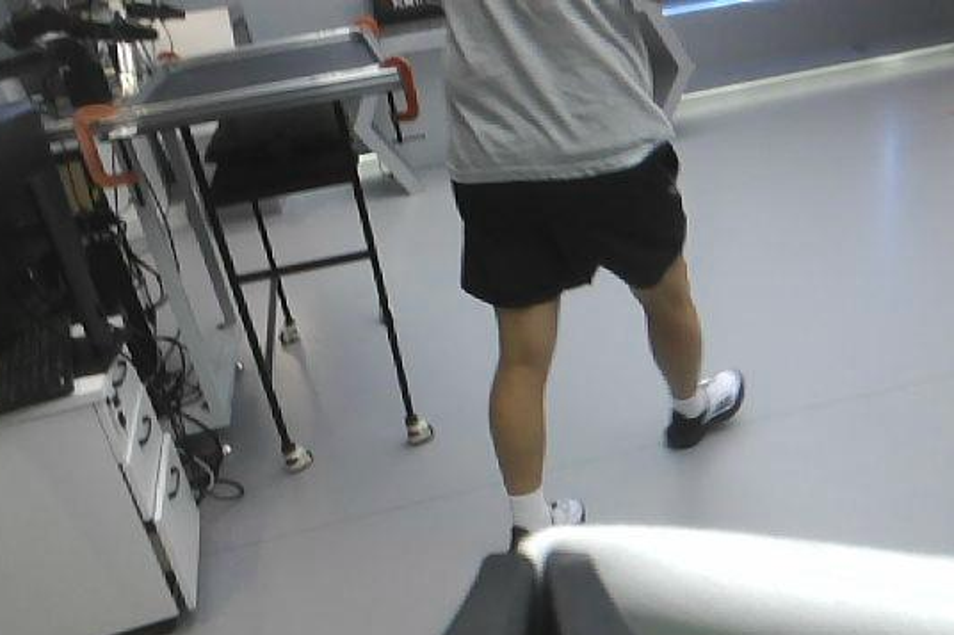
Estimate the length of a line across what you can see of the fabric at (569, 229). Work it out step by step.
Physical span ≈ 34.3 cm
Edges: (465, 247), (682, 211)
Span in the image = sqrt((682 - 465)^2 + (247 - 211)^2) = 220 px
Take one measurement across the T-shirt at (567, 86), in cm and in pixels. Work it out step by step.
Physical span ≈ 30.2 cm
Edges: (447, 92), (652, 83)
Span in the image = sqrt((652 - 447)^2 + (92 - 83)^2) = 205 px
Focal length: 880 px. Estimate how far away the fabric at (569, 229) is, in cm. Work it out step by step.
Depth = focal length * physical span / span in the image = 880 * 34.3 / 220 = 137.2 cm
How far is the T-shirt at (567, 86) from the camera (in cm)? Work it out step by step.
Depth = focal length * physical span / span in the image = 880 * 30.2 / 205 = 129.6 cm
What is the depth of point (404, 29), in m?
3.704
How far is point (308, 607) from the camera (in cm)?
180.4
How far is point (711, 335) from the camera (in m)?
2.601
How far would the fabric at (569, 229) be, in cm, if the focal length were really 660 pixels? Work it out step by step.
Depth = focal length * physical span / span in the image = 660 * 34.3 / 220 = 102.9 cm
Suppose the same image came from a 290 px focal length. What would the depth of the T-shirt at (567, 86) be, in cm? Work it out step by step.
Depth = focal length * physical span / span in the image = 290 * 30.2 / 205 = 42.7 cm
